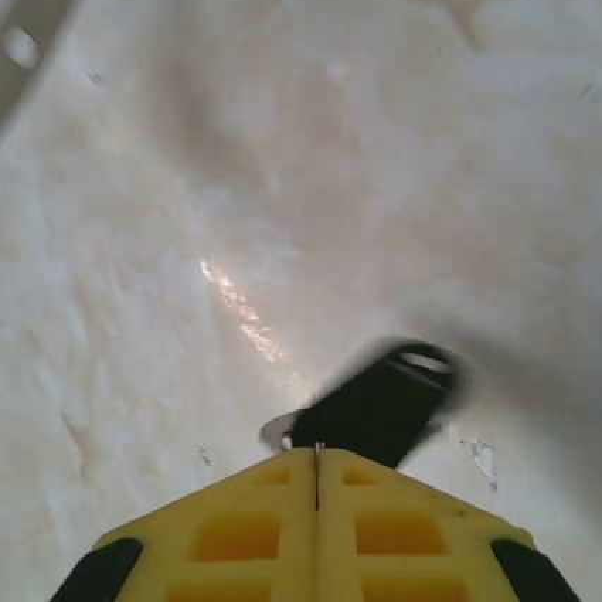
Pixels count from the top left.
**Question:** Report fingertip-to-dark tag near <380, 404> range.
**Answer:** 5.7 cm.

